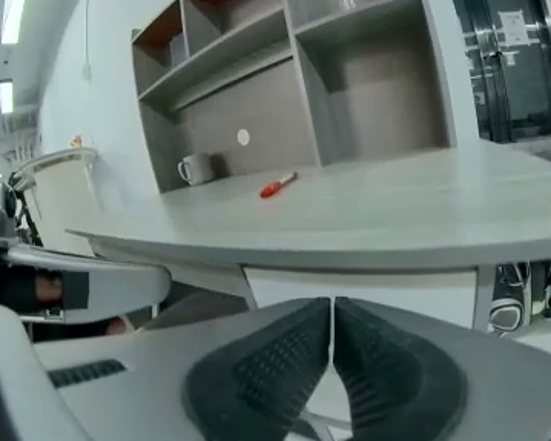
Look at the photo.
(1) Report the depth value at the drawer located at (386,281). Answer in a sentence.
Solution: From the viewpoint of this photo, the drawer located at (386,281) is 15.4 cm away.
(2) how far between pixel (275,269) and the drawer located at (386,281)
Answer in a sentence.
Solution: The distance of pixel (275,269) from the drawer located at (386,281) is about 9.8 cm.
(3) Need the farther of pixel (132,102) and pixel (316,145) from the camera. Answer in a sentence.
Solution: Given pixel (132,102) and pixel (316,145), the farther one from the lens is pixel (132,102).
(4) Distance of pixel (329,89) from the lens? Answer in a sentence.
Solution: The range from the camera to pixel (329,89) is 47.7 cm.
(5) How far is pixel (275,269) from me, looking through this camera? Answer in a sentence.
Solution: The camera sees pixel (275,269) at a depth of 21.3 cm.
